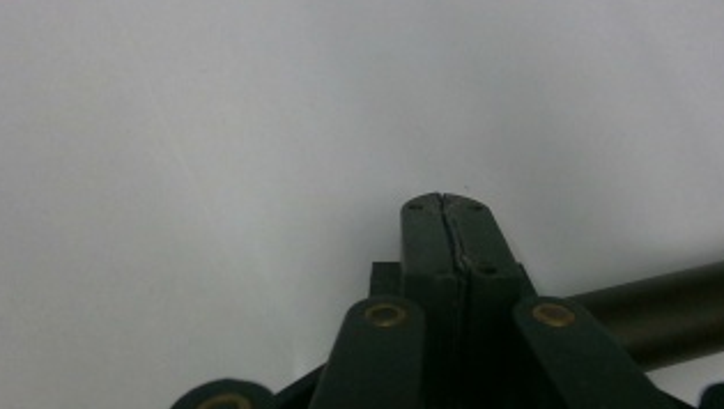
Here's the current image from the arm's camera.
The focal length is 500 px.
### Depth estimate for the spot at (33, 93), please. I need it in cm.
12.0 centimeters

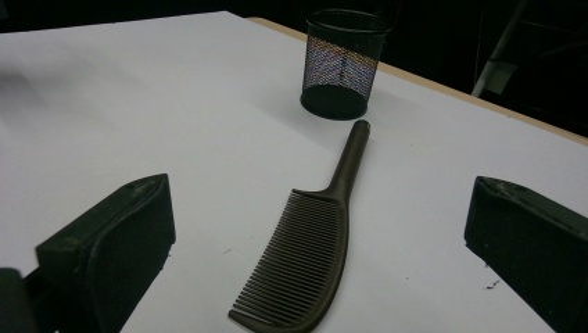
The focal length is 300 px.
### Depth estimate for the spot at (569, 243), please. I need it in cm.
6.2 centimeters

